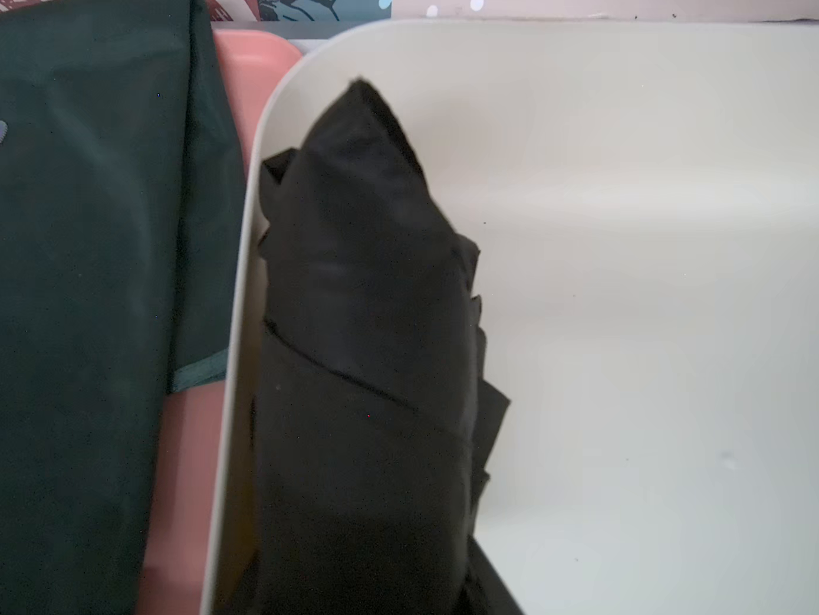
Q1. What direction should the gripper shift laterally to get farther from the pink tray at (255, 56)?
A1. right

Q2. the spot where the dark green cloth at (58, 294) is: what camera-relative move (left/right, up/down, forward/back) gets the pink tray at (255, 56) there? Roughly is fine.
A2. 68 mm left / 127 mm down / 52 mm back

